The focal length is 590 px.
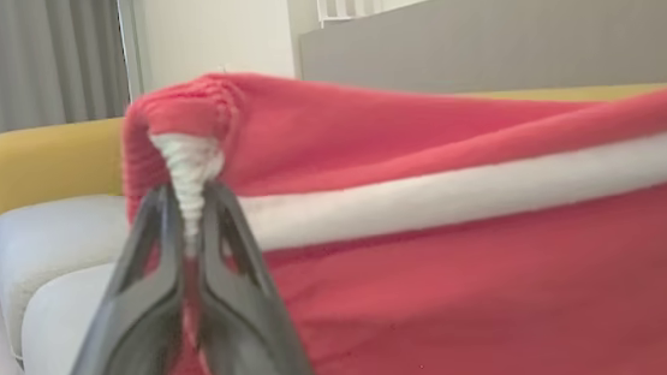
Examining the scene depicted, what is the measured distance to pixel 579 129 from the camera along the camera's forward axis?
0.458 feet

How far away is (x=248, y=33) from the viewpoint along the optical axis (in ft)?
6.58

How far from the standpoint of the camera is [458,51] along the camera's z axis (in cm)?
132.3

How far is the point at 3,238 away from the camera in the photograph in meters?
1.78

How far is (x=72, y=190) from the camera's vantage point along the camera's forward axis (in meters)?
2.38

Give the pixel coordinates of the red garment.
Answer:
[558, 369]

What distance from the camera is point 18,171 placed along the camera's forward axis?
2.29 metres

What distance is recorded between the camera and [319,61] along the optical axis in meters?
1.74

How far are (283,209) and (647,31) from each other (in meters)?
1.05

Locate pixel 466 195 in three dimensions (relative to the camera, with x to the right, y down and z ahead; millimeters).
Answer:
(26, 1, 130)

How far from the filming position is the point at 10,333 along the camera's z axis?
1384 mm

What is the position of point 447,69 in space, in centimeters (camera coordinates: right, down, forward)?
(23.8, -25.7, 135.3)
